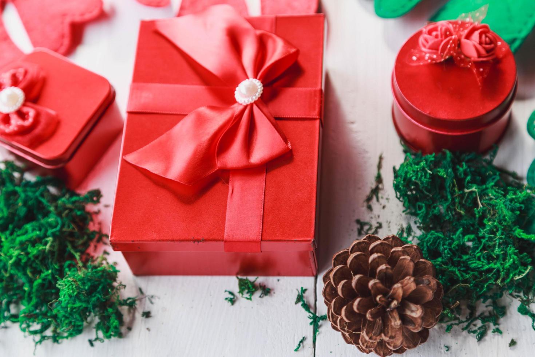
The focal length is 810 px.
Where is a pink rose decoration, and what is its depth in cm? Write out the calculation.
Position in the image: (479, 43)
Edge pixels: (471, 26), (488, 60)
Size in the image = sqrt((488 - 471)^2 + (60 - 26)^2) = 38 px
Actual size: about 2.3 cm
Depth = focal length * actual size / size in the image = 810 * 2.3 / 38 = 49.0 cm
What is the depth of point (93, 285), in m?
0.506
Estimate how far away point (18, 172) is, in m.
0.549
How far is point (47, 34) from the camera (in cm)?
59.2
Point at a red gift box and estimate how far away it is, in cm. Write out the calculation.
Position in the image: (201, 213)
Edge pixels: (193, 273), (255, 18)
Size in the image = sqrt((255 - 193)^2 + (273 - 18)^2) = 262 px
Actual size: about 16.3 cm
Depth = focal length * actual size / size in the image = 810 * 16.3 / 262 = 50.4 cm
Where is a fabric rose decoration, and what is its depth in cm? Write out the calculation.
Position in the image: (460, 44)
Edge pixels: (409, 51), (506, 44)
Size in the image = sqrt((506 - 409)^2 + (51 - 44)^2) = 97 px
Actual size: about 6.0 cm
Depth = focal length * actual size / size in the image = 810 * 6.0 / 97 = 50.1 cm
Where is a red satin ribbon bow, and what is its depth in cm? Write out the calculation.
Position in the image: (227, 118)
Edge pixels: (222, 4), (229, 248)
Size in the image = sqrt((229 - 222)^2 + (248 - 4)^2) = 244 px
Actual size: about 15.2 cm
Depth = focal length * actual size / size in the image = 810 * 15.2 / 244 = 50.5 cm
